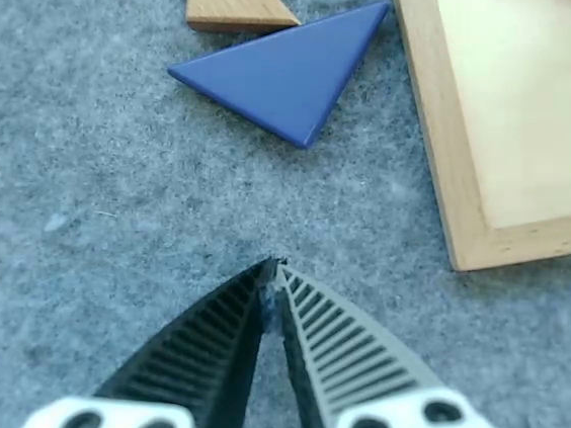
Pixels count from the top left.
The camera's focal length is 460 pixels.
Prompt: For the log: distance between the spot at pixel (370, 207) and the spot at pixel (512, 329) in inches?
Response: 2.0

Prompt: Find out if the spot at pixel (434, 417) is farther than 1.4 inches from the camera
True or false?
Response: True.

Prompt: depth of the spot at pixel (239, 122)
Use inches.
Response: 5.4

